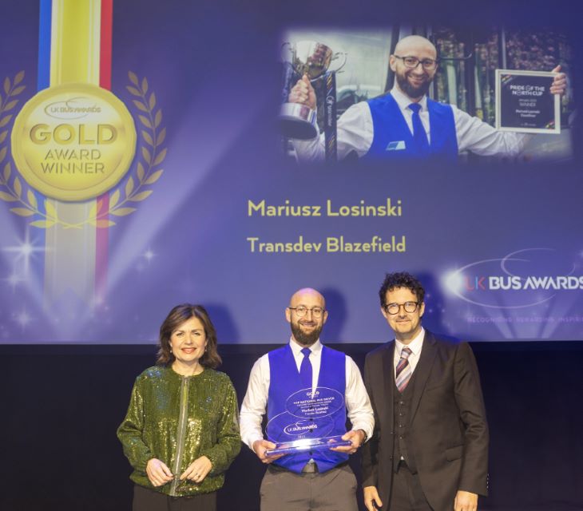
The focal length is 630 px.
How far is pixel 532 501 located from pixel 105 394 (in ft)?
8.93

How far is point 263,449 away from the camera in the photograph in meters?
2.35

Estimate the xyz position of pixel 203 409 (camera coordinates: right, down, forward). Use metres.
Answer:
(-0.34, 0.60, 2.46)

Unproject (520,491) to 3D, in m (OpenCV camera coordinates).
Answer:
(1.42, 1.47, 3.95)

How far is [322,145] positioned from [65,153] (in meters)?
1.56

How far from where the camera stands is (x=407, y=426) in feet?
8.07

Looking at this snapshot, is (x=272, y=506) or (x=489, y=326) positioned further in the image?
(x=489, y=326)

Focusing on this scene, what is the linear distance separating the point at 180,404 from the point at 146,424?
0.50ft

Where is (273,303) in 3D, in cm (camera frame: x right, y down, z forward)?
(-11, 29, 376)

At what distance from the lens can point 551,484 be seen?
3959mm

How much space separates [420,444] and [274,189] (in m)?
1.90

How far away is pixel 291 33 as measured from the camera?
3.91 m

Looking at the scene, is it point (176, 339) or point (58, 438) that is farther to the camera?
point (58, 438)

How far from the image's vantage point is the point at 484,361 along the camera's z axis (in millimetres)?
3949

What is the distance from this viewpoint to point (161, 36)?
12.8 ft

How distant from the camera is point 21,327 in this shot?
3682 millimetres

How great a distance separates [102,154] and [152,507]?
2220 millimetres

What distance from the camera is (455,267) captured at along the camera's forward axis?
380 cm

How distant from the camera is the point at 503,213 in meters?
3.86

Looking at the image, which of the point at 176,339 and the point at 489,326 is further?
the point at 489,326

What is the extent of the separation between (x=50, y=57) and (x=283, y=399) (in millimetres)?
2638
